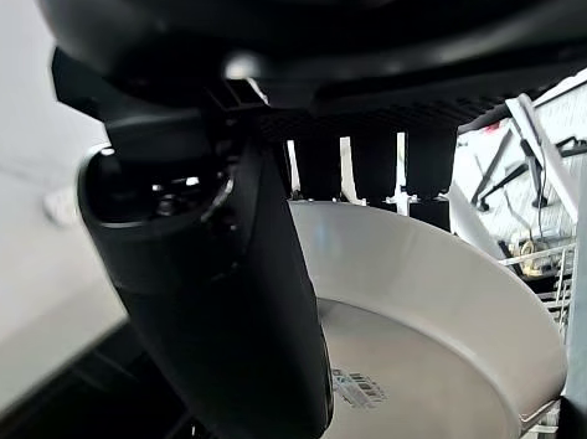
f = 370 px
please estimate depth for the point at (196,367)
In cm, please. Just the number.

6.7

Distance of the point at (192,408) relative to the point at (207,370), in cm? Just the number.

1.6

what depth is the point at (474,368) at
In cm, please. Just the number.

12.7

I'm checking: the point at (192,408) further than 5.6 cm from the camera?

yes

